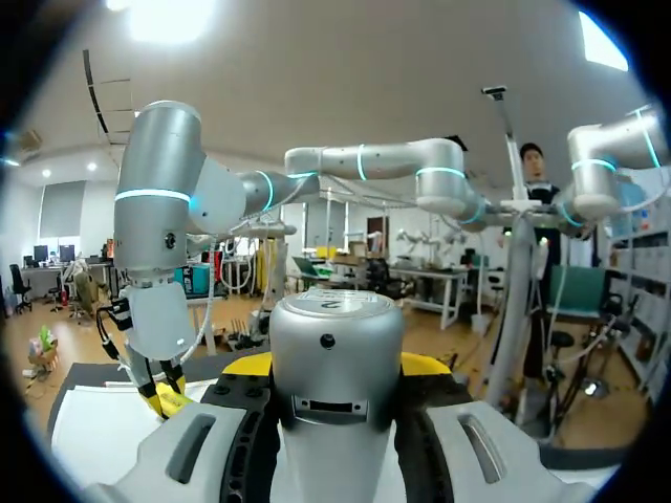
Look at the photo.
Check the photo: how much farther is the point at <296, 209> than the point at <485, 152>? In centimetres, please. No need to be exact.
239
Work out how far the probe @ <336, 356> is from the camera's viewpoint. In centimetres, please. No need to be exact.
6
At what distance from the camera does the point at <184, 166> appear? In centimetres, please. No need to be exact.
18
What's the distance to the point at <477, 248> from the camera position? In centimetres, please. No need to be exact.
391
